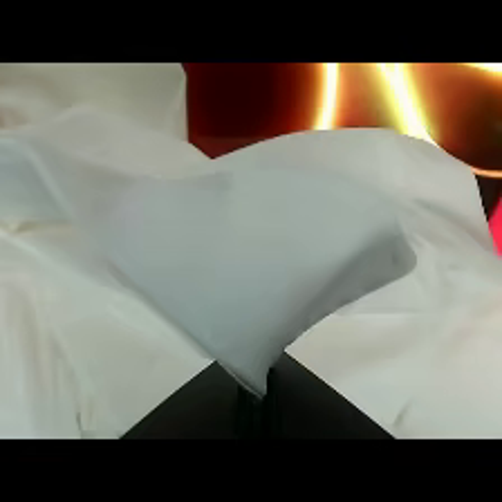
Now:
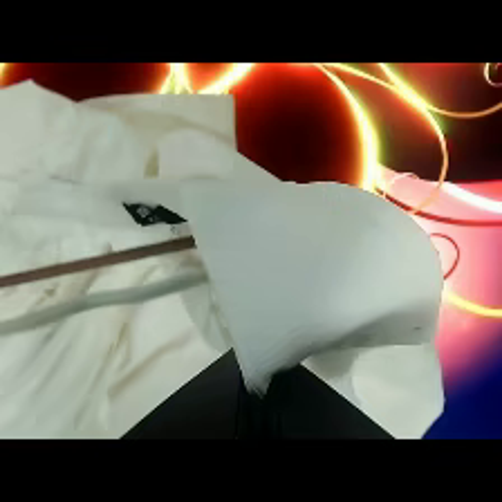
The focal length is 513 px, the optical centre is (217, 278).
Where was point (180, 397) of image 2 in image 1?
on the gripper
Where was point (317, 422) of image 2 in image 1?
on the gripper
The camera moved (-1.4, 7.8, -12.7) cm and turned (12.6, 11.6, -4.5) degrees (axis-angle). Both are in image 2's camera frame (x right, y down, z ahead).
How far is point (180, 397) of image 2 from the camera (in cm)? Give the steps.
Match in image 1: it moves with the camera, so can't triangulate
Depth by eye ≈ 12.7 cm
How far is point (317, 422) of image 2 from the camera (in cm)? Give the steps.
Match in image 1: it moves with the camera, so can't triangulate
Depth by eye ≈ 11.4 cm
